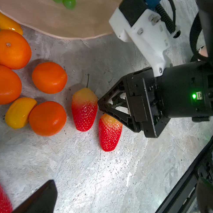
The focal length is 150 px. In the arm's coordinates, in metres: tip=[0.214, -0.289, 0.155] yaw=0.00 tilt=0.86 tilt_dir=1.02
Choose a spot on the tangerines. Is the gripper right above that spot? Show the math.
Tangerines: at (48, 118)
Going straight down, the gripper lands at: (73, 161)
Offset right in the image ~ -0.041 m
Offset up in the image ~ 0.052 m
Image right, in the arm's axes = (cos(yaw), sin(yaw)) = (cos(0.00), sin(0.00)) = (1.000, 0.000)
Image up, in the arm's axes = (-sin(yaw), cos(yaw)) = (0.000, 1.000)
Move = offset right * image right + offset up * image up = -0.041 * (1.000, 0.000) + 0.052 * (0.000, 1.000) = (-0.041, 0.052) m
Target = tip + move = (0.214, -0.289) + (-0.041, 0.052) = (0.173, -0.237) m
Length of the move = sqrt((-0.041)**2 + 0.052**2) = 0.066 m
Lined up (within 0.02 m)? 0.066 >= 0.02, so no
